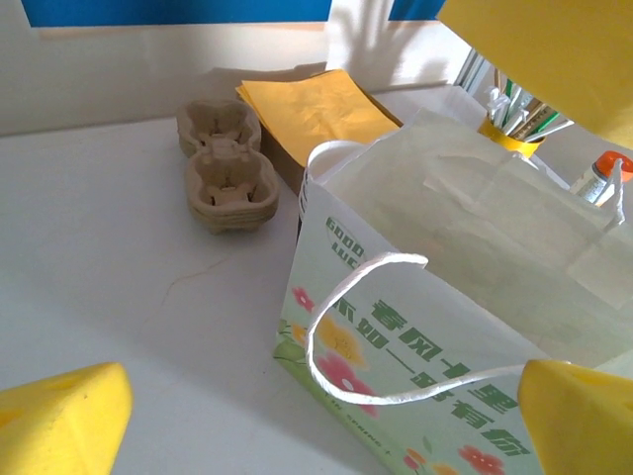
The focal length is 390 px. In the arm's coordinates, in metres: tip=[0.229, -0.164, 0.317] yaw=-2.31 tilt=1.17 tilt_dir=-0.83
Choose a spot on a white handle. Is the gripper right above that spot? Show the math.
White handle: at (390, 257)
Where the gripper would land: below the picture
Offset right in the picture: about 0.034 m
Offset up in the picture: about 0.062 m
Picture right, in the arm's axes = (cos(yaw), sin(yaw)) = (cos(-2.31), sin(-2.31)) = (-0.674, -0.739)
Picture up, in the arm's axes = (-sin(yaw), cos(yaw)) = (0.739, -0.674)
Move = offset right * picture right + offset up * picture up = 0.034 * (-0.674, -0.739) + 0.062 * (0.739, -0.674) = (0.023, -0.067) m
Target = tip + move = (0.229, -0.164) + (0.023, -0.067) = (0.252, -0.231) m
Length of the move = sqrt(0.023^2 + (-0.067)^2) = 0.071 m
Lined up (within 0.02 m)? 0.071 >= 0.02, so no
